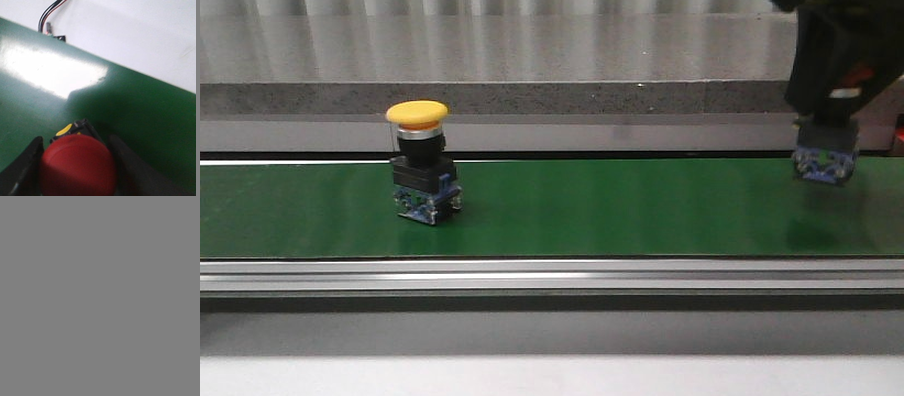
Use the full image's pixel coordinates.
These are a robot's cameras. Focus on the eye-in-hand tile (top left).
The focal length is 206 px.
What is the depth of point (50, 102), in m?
0.20
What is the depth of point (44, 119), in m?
0.20
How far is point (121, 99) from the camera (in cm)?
19.2
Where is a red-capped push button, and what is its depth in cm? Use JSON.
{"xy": [78, 171], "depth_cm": 8.6}
